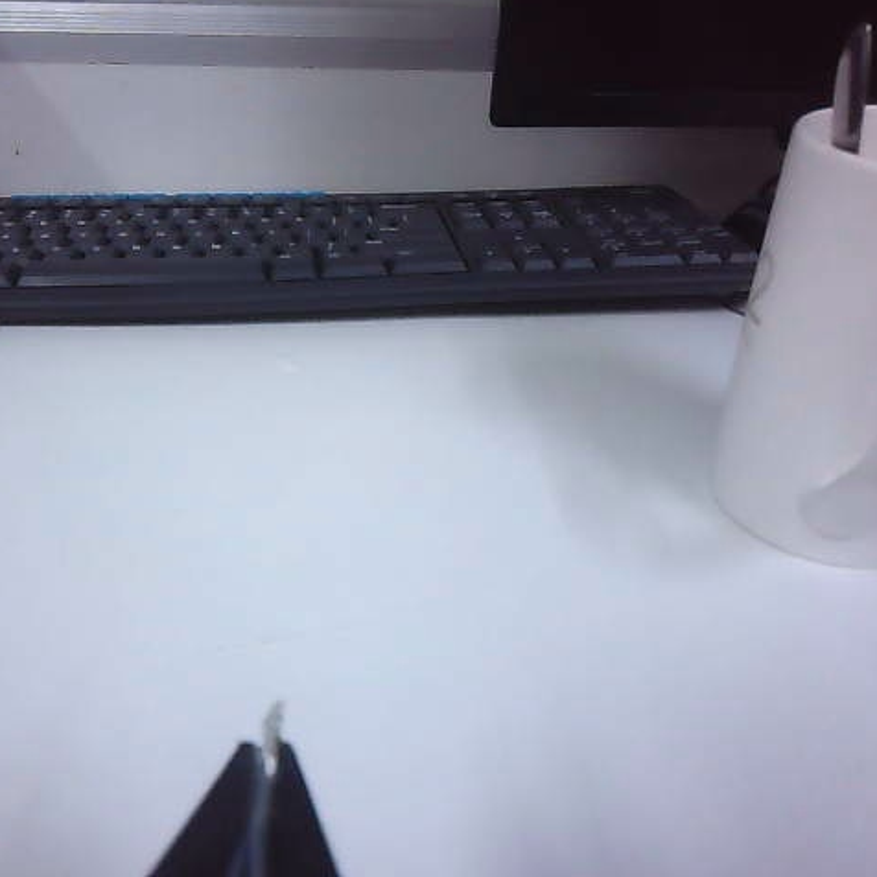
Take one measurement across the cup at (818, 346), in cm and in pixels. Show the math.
True span ≈ 13.5 cm
Opposite edges: (818, 113), (818, 559)
Apparent span = 559 - 113 = 446 px
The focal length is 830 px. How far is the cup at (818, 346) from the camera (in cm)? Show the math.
Distance from the camera = focal length × true span / apparent span = 830 × 13.5 / 446 = 25.1 cm
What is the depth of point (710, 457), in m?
0.313
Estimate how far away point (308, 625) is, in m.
0.239
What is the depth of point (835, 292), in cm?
23.3
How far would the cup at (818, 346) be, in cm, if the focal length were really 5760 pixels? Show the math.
Distance from the camera = focal length × true span / apparent span = 5760 × 13.5 / 446 = 174.3 cm
